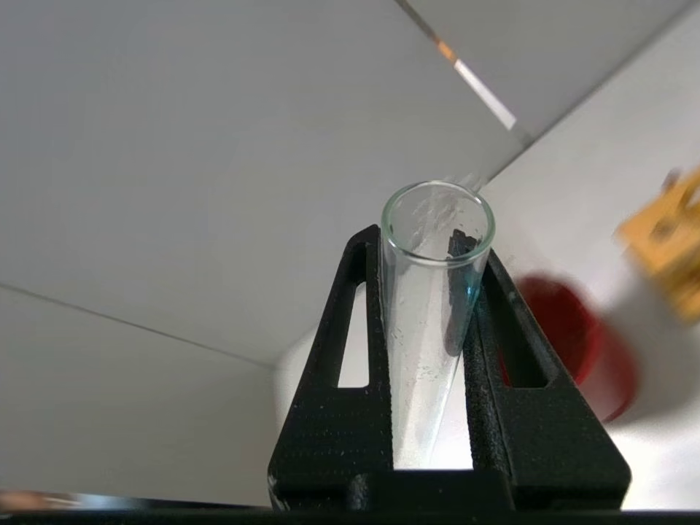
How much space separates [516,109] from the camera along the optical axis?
1.328ft

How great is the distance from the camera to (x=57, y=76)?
1.073 feet

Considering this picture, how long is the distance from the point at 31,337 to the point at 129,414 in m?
0.17

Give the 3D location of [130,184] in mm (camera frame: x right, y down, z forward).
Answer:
(-180, -64, 395)

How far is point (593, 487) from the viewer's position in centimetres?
6.2

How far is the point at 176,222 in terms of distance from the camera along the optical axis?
0.43 metres

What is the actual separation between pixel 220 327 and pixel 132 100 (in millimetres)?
278

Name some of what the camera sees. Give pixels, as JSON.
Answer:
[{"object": "thin clear glass test tube", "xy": [428, 292]}]

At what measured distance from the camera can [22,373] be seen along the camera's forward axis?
522 mm

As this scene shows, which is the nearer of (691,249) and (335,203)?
(691,249)

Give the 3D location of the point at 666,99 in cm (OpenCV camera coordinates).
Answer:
(24.5, -12.7, 34.8)

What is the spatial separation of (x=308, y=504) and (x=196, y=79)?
33.8 cm

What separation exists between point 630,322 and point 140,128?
1.247ft

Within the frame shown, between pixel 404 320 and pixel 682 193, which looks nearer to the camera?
pixel 404 320

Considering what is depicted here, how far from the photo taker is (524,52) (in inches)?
14.51

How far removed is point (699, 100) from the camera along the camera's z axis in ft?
1.08

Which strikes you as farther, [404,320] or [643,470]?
[643,470]

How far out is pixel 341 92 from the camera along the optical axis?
0.37m
